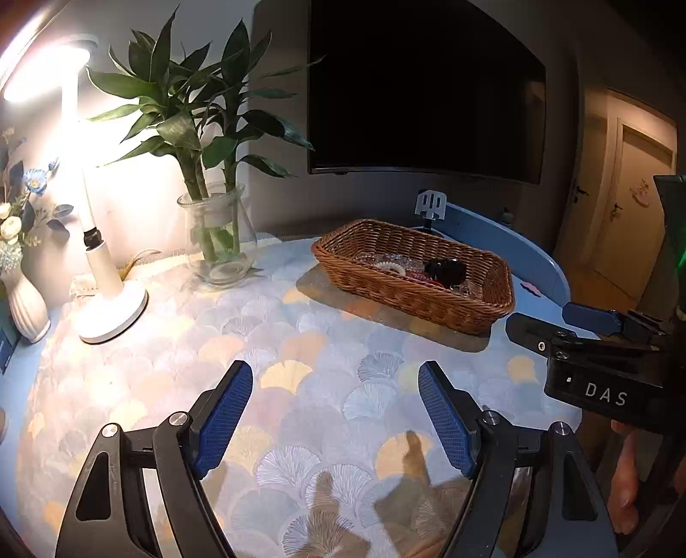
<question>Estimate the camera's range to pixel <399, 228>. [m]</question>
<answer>0.47 meters</answer>
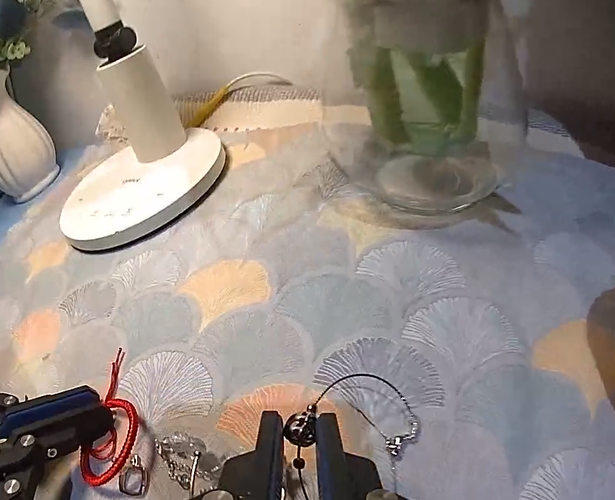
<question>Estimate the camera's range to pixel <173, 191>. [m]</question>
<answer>0.28 meters</answer>
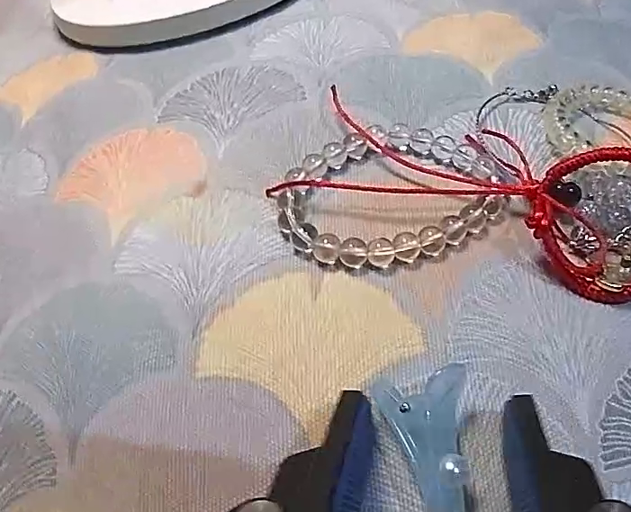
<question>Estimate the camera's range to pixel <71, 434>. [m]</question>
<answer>0.13 meters</answer>
